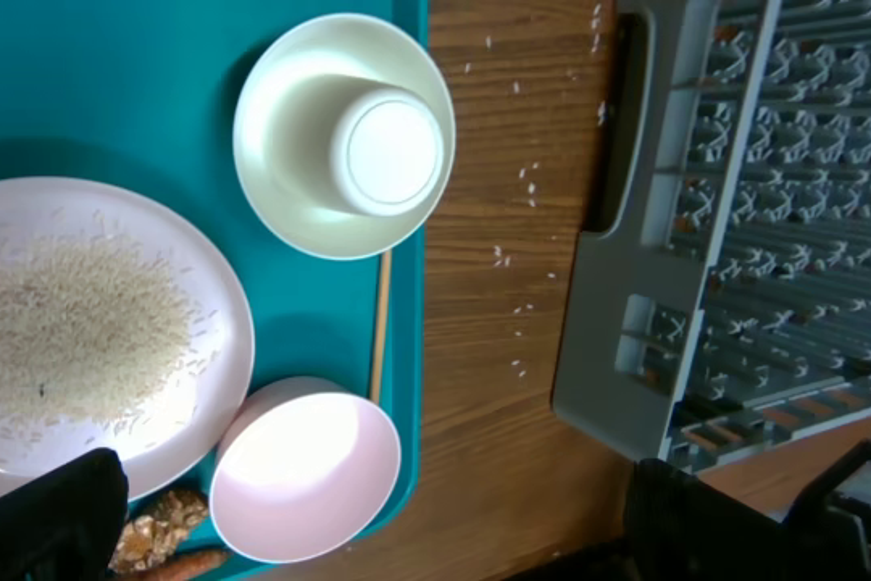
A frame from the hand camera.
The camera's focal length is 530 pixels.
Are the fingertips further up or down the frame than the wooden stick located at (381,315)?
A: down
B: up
A

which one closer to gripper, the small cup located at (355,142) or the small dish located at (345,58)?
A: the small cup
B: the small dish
A

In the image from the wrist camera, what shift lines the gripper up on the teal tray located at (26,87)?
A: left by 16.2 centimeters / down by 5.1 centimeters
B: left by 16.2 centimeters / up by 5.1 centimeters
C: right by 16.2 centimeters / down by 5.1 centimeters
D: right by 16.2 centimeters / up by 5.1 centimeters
B

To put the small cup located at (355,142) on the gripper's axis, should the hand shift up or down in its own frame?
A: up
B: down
A

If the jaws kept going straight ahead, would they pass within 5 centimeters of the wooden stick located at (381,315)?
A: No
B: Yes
A

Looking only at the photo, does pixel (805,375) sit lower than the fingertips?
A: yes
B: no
B

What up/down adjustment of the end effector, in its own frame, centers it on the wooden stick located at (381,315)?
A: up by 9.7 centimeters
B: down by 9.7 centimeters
B

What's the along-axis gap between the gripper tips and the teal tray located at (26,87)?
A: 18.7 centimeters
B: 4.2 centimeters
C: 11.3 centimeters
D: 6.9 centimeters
A

